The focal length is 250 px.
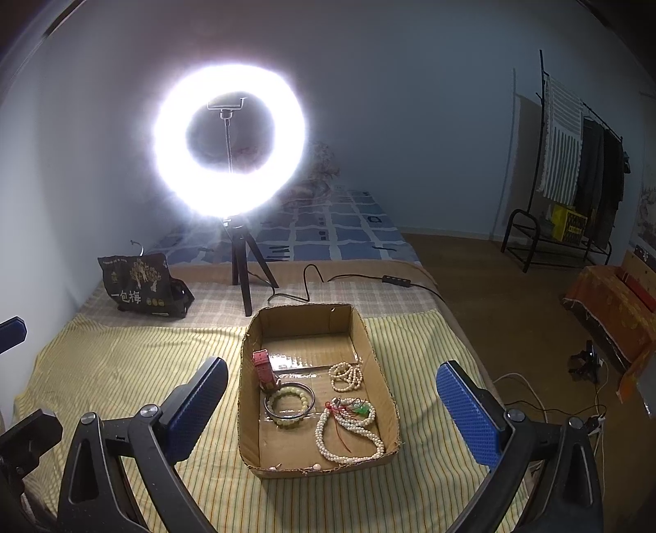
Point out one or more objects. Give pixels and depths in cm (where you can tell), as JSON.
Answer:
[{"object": "small tripod", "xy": [239, 258], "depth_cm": 47.9}, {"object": "small coiled pearl bracelet", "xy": [346, 375]}, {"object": "wooden floor", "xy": [512, 312], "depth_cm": 105.4}, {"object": "black snack bag", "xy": [140, 285], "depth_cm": 43.4}, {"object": "shallow cardboard box", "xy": [249, 365], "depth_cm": 33.2}, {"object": "green charm", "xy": [362, 411], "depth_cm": 30.4}]

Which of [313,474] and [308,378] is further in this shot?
[308,378]

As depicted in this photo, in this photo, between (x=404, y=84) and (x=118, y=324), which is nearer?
(x=118, y=324)

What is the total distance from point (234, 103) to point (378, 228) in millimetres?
771

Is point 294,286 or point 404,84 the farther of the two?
point 404,84

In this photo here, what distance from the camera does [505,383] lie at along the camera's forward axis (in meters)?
0.704

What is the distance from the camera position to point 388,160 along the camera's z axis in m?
1.553

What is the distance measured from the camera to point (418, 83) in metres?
1.214

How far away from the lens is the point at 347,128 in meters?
1.425

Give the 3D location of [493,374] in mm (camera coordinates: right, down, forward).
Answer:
(610, 335, 756)

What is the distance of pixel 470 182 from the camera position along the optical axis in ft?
5.287

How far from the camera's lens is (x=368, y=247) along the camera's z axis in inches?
32.15

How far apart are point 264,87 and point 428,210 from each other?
170.1 cm

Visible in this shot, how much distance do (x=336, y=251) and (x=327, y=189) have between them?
528 mm

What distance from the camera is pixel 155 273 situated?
422 millimetres

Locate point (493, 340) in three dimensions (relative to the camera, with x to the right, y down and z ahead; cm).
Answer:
(70.4, 24.0, 90.6)

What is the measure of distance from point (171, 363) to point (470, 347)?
55.4 centimetres

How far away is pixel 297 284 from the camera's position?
590mm
